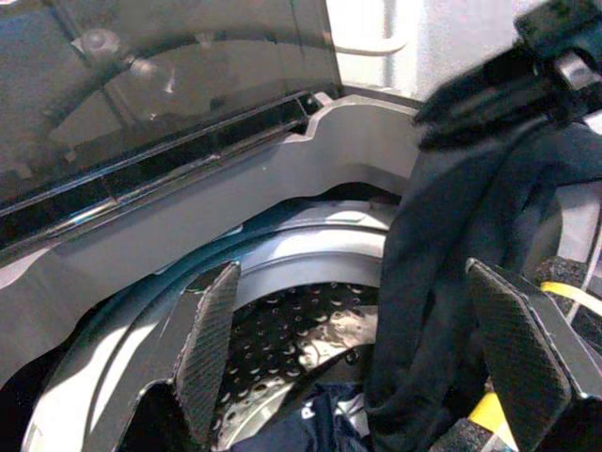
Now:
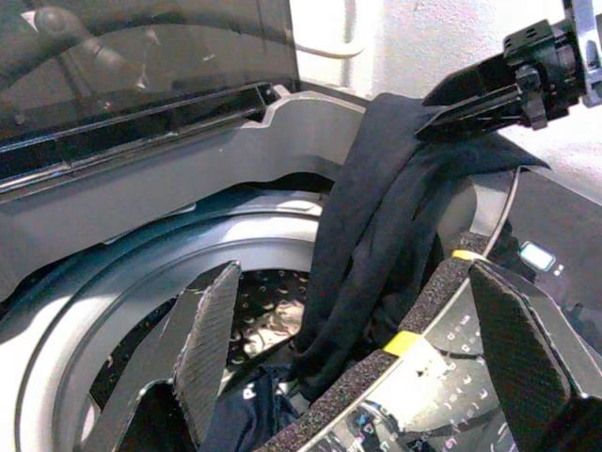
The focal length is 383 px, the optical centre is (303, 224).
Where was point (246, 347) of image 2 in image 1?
[301, 358]
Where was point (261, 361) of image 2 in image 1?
[318, 375]
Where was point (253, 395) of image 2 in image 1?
[312, 414]
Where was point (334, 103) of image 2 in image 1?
[379, 106]
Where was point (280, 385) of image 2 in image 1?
[340, 404]
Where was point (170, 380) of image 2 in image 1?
on the gripper
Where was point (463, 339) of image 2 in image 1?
hidden
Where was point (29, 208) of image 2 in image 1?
[81, 247]
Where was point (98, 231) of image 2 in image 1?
[148, 262]
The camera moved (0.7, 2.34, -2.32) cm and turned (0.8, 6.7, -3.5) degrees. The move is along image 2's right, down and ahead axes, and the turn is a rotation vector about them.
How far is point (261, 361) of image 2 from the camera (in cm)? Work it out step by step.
Match in image 1: (318, 375)
Lens distortion: small
With the camera's turn undone = (318, 375) rotated by (-0.8, -6.7, 3.5) degrees = (264, 381)
Parallax in y = 381 − 361 = 20 px
Pixels from centre = 381 − 224 = 157 px
Depth = (focal length × move down − pixels from centre × move ahead) / parallax = (383 × 2.34 − 157 × (-2.32)) / 20 = (896.22 − (-364.24)) / 20 = 1260.46 / 20 = 63.0 cm
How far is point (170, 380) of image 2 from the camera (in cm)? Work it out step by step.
Match in image 1: it moves with the camera, so can't triangulate
Estimated depth ≈ 6.6 cm
